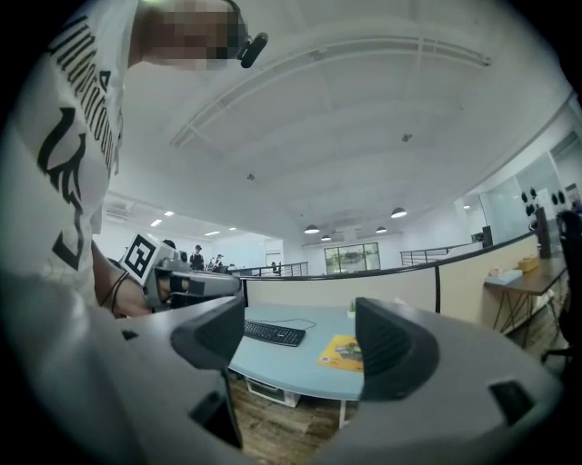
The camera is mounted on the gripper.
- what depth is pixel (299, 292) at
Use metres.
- 1.17 m
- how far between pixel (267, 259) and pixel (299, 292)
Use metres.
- 4.34 m
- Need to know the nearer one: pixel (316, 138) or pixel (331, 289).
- Pixel (331, 289)
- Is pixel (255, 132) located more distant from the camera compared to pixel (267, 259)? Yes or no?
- No
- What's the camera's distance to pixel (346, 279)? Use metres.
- 1.05 m
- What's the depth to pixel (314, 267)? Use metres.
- 5.97 m
